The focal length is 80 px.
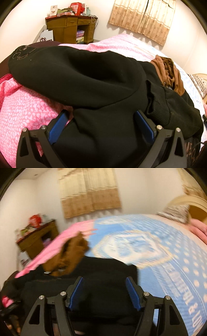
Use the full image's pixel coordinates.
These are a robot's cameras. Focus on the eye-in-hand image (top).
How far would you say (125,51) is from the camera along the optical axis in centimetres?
30.6

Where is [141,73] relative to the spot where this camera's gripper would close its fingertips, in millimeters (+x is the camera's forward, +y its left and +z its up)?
(5, -77, 63)

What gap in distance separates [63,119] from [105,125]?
0.051 meters

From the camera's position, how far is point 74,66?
0.119 meters

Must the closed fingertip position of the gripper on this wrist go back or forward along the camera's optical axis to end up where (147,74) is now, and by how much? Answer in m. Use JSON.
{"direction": "forward", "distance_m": 0.039}

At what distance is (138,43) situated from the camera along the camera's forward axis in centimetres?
59.8

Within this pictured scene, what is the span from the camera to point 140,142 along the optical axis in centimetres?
6.9

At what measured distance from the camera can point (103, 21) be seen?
1.394 metres

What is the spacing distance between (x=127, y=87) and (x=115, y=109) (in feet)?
0.119

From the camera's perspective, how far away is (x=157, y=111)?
3.56 inches

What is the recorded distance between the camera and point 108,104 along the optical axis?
92 millimetres

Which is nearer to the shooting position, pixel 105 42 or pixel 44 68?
pixel 44 68

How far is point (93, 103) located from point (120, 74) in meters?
0.055

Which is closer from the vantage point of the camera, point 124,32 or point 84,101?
point 84,101

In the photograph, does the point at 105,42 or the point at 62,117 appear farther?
the point at 105,42

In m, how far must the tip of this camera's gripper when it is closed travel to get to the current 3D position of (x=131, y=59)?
0.120

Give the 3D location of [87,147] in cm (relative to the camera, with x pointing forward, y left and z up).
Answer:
(6.2, 1.4, -6.0)

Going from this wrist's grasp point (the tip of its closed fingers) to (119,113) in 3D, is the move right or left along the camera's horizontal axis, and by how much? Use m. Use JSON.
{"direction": "right", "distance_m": 0.022}

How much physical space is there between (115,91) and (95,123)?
44 mm

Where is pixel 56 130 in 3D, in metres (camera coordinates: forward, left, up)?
(0.064, 0.047, -0.044)

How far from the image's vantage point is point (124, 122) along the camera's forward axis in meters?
0.087

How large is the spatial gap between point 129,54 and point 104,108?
0.964 ft

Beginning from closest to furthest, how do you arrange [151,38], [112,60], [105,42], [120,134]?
[120,134] < [112,60] < [105,42] < [151,38]

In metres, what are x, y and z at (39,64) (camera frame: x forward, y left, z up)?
(0.087, 0.092, 0.035)

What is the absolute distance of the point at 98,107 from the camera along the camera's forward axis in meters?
0.089

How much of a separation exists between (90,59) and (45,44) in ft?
0.916

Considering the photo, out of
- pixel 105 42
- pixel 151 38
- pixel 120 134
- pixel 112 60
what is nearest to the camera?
pixel 120 134
